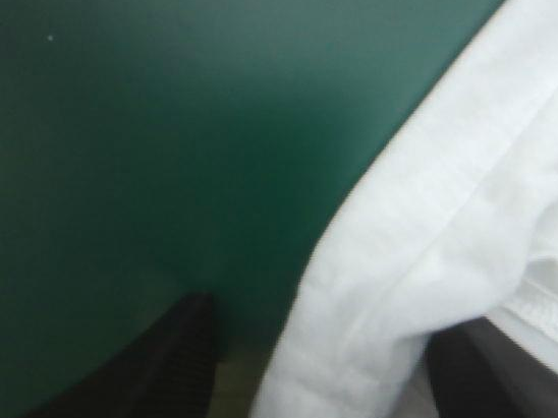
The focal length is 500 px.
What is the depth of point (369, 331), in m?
0.103
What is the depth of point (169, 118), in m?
0.103
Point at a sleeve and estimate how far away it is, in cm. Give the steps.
Position in the image: (424, 247)
Edges: (380, 154), (525, 263)
Apparent size = sqrt((525 - 380)^2 + (263 - 154)^2) = 181 px
Real size ≈ 3.8 cm
Depth = focal length * real size / apparent size = 500 * 3.8 / 181 = 10.5 cm
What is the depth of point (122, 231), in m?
0.108
